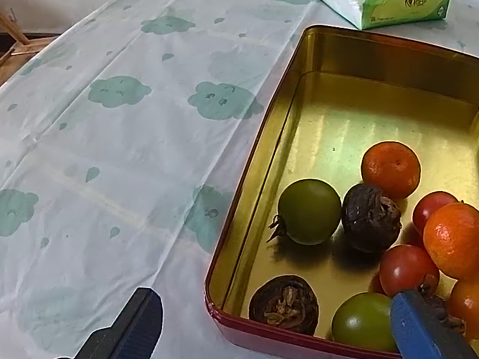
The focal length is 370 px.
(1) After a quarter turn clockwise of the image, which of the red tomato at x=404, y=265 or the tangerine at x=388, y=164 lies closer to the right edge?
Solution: the tangerine
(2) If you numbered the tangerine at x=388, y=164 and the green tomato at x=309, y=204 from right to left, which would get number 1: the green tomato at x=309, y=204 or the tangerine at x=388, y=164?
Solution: the tangerine
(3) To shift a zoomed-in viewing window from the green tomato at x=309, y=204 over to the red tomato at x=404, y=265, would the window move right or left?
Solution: right
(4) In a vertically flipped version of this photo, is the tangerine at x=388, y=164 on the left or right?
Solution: right
